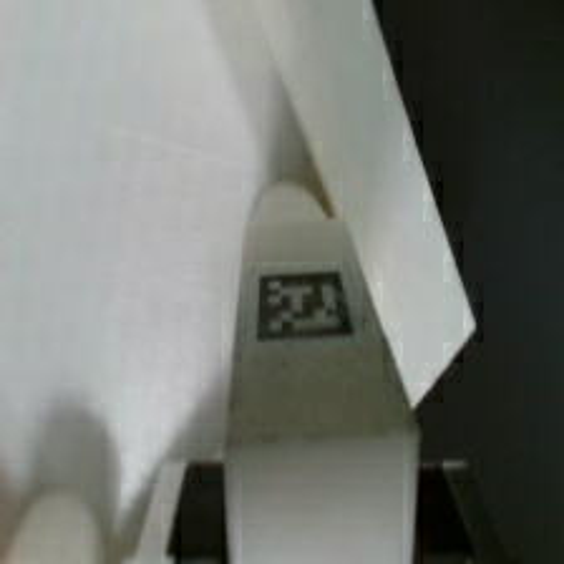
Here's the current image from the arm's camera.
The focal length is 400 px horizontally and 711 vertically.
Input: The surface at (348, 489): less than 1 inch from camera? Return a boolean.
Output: false
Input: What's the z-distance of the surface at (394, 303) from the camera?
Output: The surface at (394, 303) lies at roughly 13.2 centimetres from the camera.
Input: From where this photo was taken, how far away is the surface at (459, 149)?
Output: The z-distance from the camera to the surface at (459, 149) is 15.6 centimetres.
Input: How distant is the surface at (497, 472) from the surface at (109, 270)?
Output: The direct distance between the surface at (109, 270) and the surface at (497, 472) works out to 17.2 centimetres.
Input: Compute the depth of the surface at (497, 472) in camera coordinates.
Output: The surface at (497, 472) is at a depth of 18.1 centimetres.
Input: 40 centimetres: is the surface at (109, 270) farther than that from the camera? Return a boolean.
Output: false
